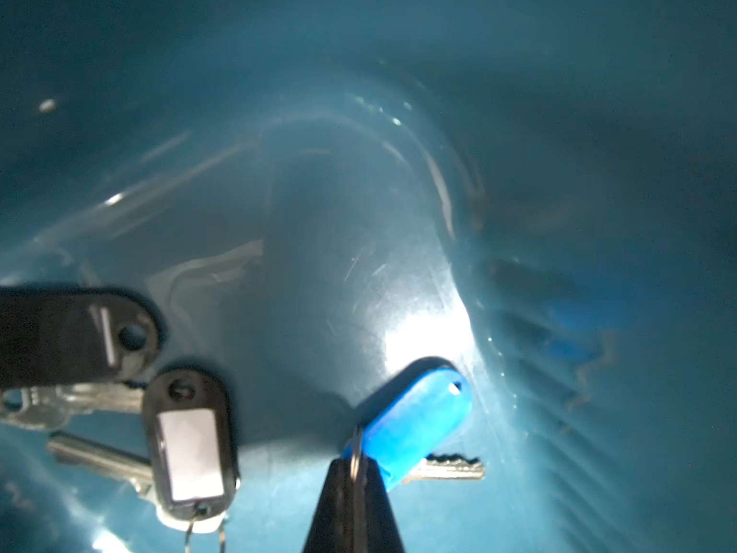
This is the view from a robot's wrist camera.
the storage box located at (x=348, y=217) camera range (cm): 8.0
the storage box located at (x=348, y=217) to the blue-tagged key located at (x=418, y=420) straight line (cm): 6.1
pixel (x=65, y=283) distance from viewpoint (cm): 7.3
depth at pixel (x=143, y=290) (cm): 7.7
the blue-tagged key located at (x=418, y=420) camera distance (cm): 9.7
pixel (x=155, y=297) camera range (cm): 7.8
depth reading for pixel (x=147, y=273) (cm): 7.6
